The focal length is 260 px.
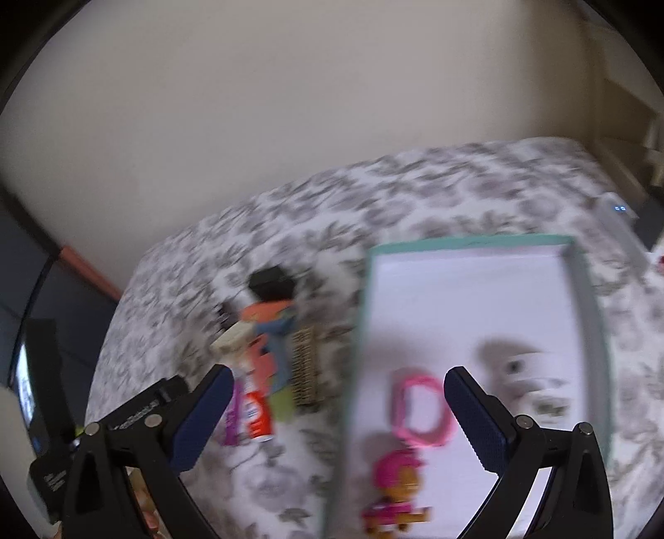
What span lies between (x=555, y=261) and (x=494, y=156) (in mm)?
220

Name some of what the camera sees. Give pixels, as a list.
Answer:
- pink band (421, 409)
- teal-rimmed tray (581, 290)
- white power strip (618, 216)

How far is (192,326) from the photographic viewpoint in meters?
0.379

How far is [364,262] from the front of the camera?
0.989ft

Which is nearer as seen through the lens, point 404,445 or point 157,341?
point 404,445

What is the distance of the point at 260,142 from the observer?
43.0cm

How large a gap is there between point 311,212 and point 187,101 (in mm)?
379

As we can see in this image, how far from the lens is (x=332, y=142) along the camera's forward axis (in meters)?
0.414

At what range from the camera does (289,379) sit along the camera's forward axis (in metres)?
0.246

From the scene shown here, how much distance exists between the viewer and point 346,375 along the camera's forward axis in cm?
23.9

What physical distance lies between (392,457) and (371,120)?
0.472m

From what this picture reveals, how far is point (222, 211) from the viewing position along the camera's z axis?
562mm

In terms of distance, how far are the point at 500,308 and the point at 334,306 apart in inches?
6.97

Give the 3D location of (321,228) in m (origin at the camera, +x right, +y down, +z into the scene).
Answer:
(-0.022, -0.094, 0.366)

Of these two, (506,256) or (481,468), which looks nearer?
(481,468)

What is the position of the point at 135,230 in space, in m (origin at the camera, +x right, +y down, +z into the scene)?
(-0.728, -0.222, 0.690)

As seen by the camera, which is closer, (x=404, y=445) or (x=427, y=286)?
(x=404, y=445)

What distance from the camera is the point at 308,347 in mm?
256
